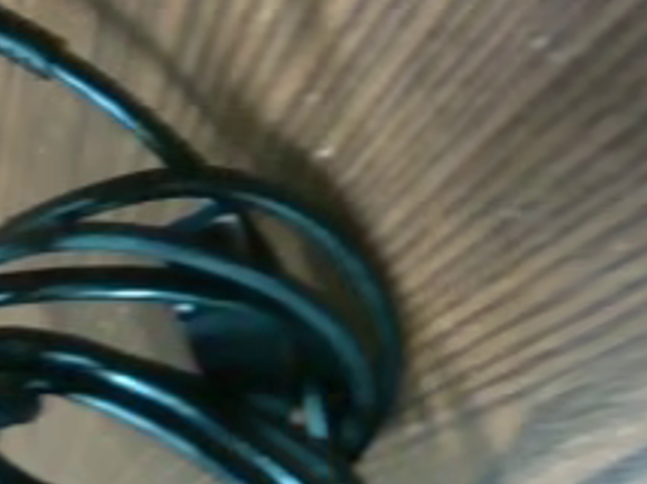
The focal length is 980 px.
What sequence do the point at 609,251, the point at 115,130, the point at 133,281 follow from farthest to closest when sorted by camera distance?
1. the point at 115,130
2. the point at 133,281
3. the point at 609,251

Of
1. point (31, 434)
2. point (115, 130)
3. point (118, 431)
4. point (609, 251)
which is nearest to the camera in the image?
point (609, 251)

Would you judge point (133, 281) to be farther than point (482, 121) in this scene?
Yes

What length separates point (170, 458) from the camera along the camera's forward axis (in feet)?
0.965

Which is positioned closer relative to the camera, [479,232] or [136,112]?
[479,232]

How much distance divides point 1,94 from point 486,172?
12.3 cm

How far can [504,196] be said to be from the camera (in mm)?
125

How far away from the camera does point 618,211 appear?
0.115m

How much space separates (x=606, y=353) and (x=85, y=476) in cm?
31.5

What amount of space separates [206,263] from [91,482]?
0.936ft

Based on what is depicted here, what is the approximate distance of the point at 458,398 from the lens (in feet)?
0.526

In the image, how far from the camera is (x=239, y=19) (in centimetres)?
13.7

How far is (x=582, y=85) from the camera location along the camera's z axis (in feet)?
0.355

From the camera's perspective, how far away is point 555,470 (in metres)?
0.155

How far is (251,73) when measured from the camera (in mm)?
144

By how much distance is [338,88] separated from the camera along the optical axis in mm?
133

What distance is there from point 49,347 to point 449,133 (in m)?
0.073

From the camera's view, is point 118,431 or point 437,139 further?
point 118,431

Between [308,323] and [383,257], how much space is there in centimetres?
1.5

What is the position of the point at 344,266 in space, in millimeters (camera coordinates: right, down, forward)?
(3, 4, 152)

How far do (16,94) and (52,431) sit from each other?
0.226 metres

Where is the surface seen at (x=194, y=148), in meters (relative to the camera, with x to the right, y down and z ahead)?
(-0.022, -0.016, 0.167)

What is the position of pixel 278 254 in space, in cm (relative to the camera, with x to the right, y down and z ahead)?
(-0.8, 0.2, 16.8)
